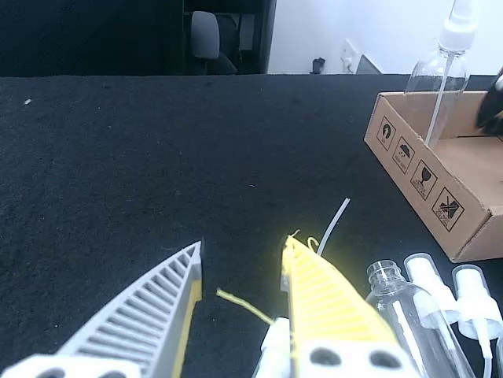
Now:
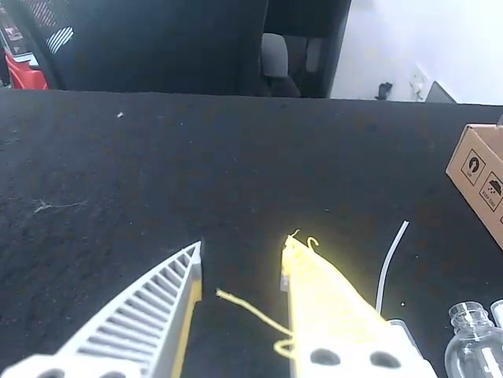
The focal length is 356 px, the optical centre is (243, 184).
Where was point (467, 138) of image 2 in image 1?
[379, 106]
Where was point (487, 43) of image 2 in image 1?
[407, 15]
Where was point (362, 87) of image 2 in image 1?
[297, 63]
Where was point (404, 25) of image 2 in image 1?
[331, 0]
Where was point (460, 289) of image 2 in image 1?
[376, 249]
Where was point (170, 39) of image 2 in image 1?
[85, 18]
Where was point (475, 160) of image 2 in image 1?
[387, 126]
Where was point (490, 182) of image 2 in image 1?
[400, 146]
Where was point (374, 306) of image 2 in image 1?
hidden
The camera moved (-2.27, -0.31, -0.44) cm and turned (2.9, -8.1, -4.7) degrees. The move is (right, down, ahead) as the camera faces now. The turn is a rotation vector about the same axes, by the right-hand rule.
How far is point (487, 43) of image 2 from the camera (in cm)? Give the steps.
Same point in image 1: (407, 15)
Lens distortion: small
Without the rotation = (407, 15) rotated by (-2.9, 8.1, 4.7) degrees = (482, 41)
Parallax in x = 482 − 487 = -5 px, too small to triangulate
Depth by eye ≈ 113.6 cm
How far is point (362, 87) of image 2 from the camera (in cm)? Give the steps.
Same point in image 1: (297, 63)
Lens distortion: small
Without the rotation = (297, 63) rotated by (-2.9, 8.1, 4.7) degrees = (358, 86)
Parallax in x = 358 − 362 = -4 px, too small to triangulate
Depth by eye ≈ 189.8 cm
